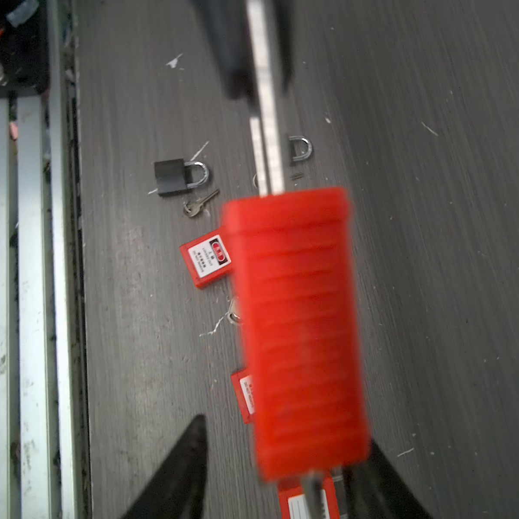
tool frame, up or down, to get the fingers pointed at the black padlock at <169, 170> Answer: up
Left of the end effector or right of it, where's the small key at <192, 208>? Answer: left
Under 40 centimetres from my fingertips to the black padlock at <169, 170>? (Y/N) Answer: Y
